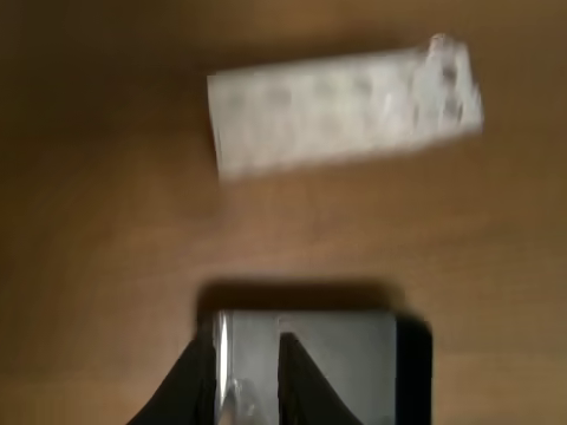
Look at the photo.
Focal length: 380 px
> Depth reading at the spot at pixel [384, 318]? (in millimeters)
349 millimeters.
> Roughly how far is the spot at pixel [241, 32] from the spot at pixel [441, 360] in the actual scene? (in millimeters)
343 millimeters.
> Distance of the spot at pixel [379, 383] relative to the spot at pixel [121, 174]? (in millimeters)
289 millimeters.
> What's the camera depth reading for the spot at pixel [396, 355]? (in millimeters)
348 millimeters.
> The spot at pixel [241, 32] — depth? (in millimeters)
330 millimeters.
